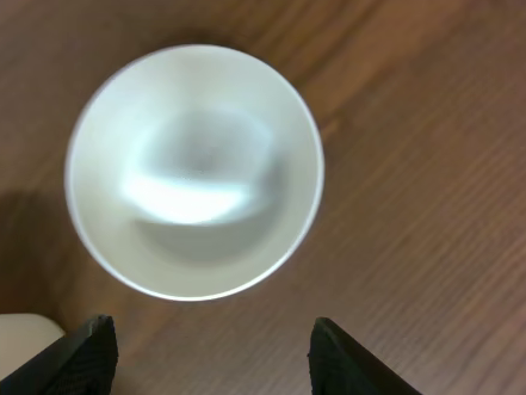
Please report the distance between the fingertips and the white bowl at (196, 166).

about 14.1 cm

